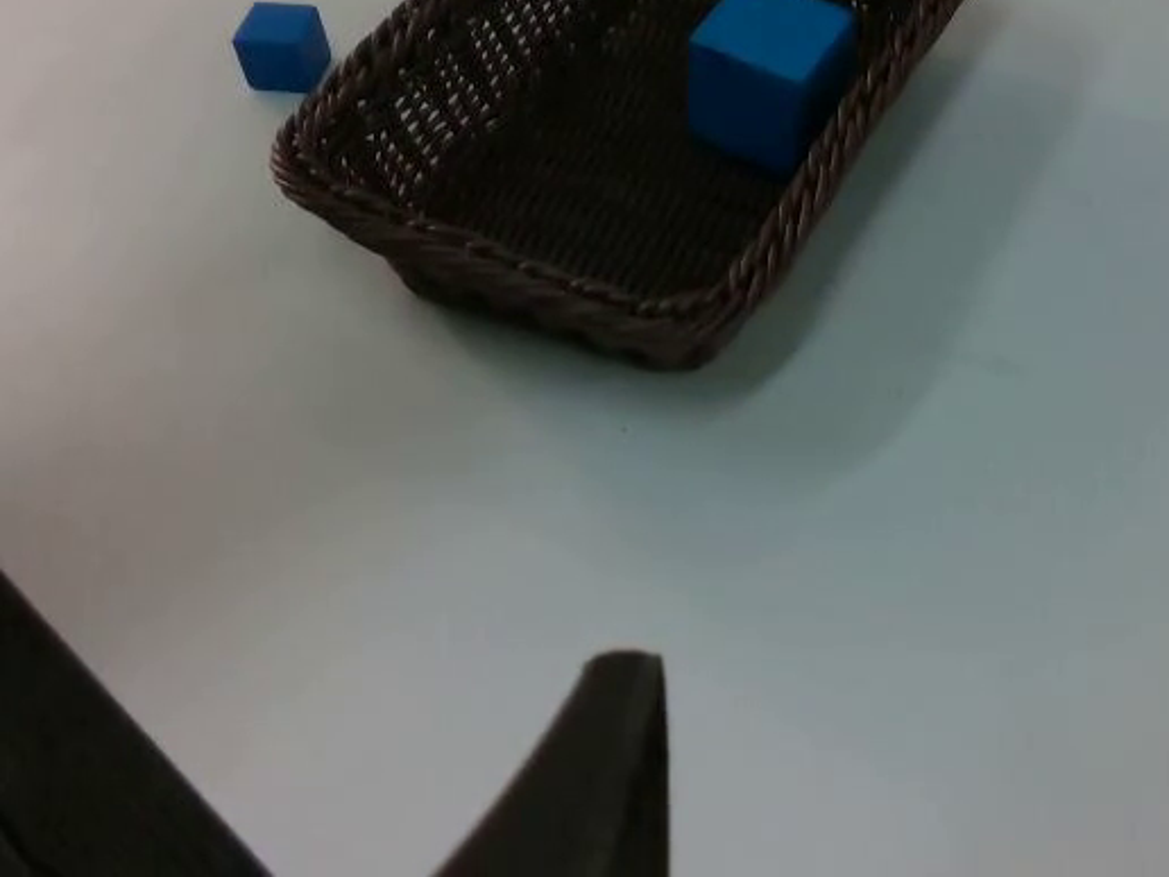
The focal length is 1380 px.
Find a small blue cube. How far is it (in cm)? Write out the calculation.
Position in the image: (279, 44)
Opposite edges: (234, 48), (329, 48)
Size in the image = 329 - 234 = 95 px
True size ~ 4.0 cm
Distance = focal length * true size / size in the image = 1380 * 4.0 / 95 = 58.1 cm
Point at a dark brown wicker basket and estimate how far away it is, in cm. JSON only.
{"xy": [547, 295], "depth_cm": 45.0}
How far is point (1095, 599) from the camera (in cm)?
43.8
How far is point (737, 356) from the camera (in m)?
0.51
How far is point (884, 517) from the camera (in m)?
0.46
